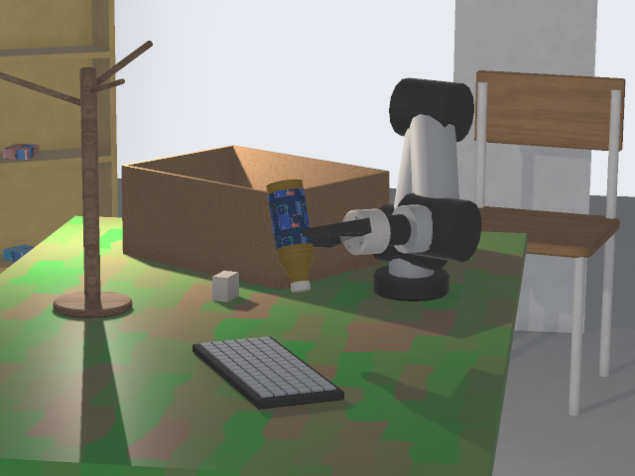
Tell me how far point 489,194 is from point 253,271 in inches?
96.88

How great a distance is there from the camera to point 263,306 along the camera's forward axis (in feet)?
10.27

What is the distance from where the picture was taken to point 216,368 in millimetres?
2750

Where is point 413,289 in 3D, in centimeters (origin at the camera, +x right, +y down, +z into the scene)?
(16.3, 8.7, 316.4)

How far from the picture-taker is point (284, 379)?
2.67 m

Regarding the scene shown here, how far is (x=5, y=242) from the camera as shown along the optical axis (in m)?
5.33

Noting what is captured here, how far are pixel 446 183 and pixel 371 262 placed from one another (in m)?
0.39

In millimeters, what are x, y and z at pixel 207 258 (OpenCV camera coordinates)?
(-198, 37, 3347)

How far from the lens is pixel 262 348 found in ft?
9.27

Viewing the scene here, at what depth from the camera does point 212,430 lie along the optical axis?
2.50 meters

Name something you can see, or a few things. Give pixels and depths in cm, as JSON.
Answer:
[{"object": "block", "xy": [225, 286], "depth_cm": 315.0}]

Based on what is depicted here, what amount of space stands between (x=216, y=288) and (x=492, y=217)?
212.7cm

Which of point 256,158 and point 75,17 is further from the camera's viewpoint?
point 75,17

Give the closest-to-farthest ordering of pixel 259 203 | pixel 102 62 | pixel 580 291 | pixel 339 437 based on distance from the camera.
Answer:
1. pixel 339 437
2. pixel 259 203
3. pixel 580 291
4. pixel 102 62

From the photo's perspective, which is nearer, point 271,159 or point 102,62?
point 271,159

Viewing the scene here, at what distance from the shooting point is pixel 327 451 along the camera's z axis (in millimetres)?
2420

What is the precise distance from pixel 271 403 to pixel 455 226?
0.57 meters

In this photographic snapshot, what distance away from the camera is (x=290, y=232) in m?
2.89
